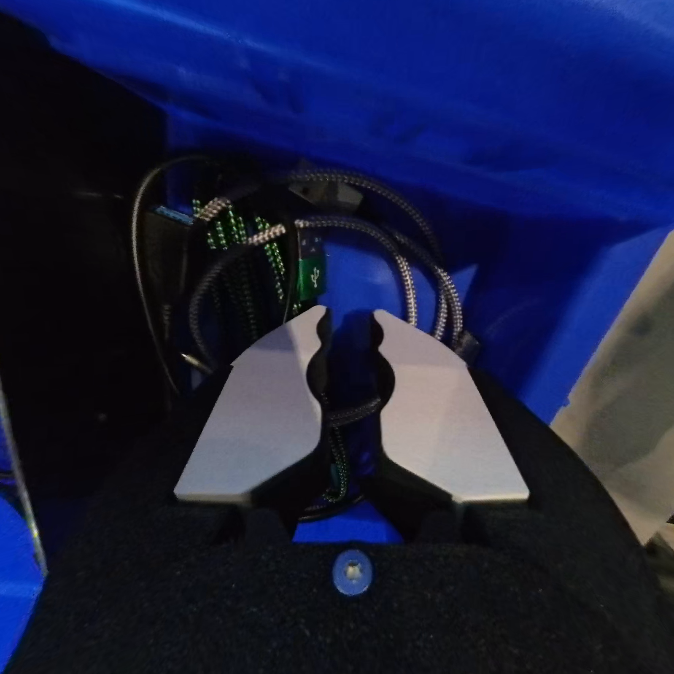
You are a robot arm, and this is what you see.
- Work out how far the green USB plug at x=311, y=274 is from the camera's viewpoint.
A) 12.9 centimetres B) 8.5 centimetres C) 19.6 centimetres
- A)
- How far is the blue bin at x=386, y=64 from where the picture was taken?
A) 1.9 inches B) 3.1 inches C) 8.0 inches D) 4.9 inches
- A)
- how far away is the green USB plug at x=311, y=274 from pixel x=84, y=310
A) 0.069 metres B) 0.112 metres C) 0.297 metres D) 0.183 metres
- A)
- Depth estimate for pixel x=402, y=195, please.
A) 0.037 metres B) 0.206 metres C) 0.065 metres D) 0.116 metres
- D)
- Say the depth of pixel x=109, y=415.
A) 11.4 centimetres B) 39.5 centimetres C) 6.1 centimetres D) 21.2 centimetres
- A)
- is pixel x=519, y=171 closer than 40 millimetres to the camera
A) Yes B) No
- B)
